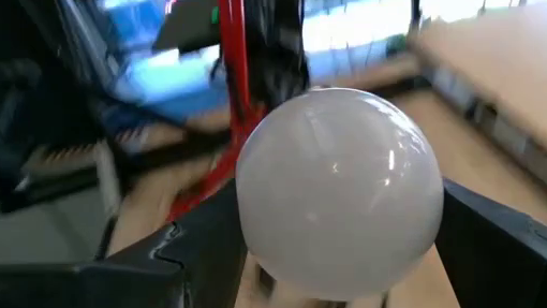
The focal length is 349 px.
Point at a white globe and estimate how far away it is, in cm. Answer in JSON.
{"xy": [337, 187], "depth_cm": 8.1}
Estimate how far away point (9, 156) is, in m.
0.761
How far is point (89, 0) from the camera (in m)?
2.768
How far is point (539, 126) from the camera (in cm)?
66.6
